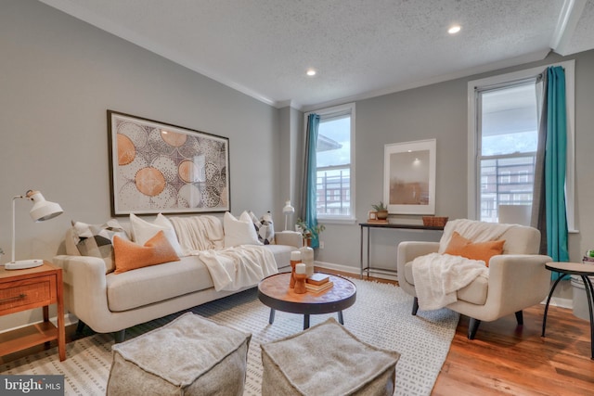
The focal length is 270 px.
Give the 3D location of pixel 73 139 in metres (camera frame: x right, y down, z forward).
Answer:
(-1.87, -0.49, 2.31)

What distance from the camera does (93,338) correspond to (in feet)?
6.73

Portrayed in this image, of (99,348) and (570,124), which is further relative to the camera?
(570,124)

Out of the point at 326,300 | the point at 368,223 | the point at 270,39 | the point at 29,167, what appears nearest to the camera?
the point at 326,300

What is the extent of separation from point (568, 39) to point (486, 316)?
8.43ft

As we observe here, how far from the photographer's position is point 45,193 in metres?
2.16

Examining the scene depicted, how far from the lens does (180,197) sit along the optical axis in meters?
3.11

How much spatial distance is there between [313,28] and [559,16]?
6.86 feet

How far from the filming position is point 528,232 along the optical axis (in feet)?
7.50

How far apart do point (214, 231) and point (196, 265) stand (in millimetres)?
877

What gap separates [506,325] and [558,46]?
2736 millimetres

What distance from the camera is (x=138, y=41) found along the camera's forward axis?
2.70m

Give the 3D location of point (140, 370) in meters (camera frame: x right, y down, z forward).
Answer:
(-0.60, 0.66, 1.06)

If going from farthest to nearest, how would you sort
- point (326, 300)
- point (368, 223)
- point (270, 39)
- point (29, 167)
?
point (368, 223) → point (270, 39) → point (29, 167) → point (326, 300)

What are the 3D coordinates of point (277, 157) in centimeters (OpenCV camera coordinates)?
(-31, -67, 452)

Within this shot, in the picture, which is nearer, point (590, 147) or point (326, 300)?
point (326, 300)

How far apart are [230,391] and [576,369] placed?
2.12 metres

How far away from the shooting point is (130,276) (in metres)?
1.93

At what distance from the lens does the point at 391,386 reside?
3.51 feet

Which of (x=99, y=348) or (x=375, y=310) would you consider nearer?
(x=99, y=348)

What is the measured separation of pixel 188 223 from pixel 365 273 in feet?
8.35

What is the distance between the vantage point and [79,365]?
171cm

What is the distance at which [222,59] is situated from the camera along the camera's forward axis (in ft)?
10.2
